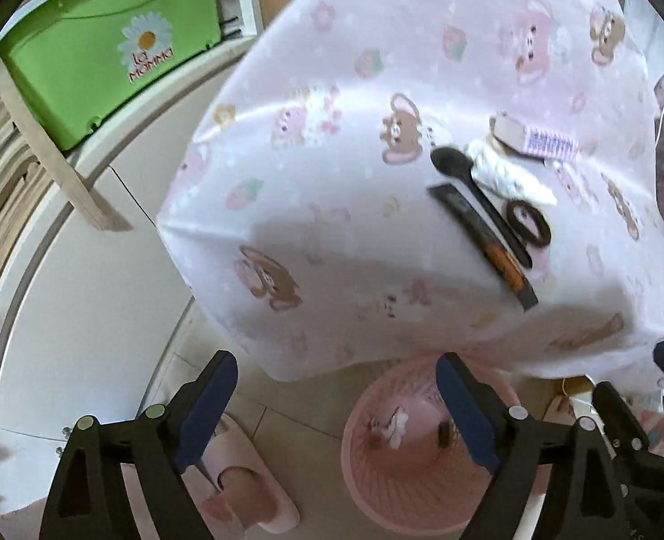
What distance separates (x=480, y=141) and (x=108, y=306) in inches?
21.19

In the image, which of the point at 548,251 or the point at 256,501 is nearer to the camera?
the point at 548,251

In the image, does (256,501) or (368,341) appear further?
(256,501)

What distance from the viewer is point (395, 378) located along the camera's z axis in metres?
0.319

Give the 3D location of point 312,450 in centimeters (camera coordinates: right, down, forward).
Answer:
(-3.9, 34.2, 44.6)

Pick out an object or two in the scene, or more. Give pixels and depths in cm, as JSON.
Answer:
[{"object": "pink bear-print tablecloth", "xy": [336, 230], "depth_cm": 15.9}, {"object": "white crumpled tissue", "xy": [395, 426], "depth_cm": 44.9}]

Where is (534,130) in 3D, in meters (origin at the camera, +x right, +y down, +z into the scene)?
(0.166, -0.117, 0.161)

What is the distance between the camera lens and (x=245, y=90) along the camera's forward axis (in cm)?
20.9

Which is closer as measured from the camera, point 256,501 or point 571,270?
point 571,270

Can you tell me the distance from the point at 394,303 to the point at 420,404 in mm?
390

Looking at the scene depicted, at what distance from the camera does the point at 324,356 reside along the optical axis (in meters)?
0.310

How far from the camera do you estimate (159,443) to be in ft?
0.170

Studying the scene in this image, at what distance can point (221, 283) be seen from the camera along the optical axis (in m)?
0.214

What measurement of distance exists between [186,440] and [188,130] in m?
0.481

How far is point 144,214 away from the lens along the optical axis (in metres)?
0.367

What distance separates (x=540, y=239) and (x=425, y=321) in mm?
105

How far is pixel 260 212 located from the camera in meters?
0.169

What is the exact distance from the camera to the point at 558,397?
419 mm
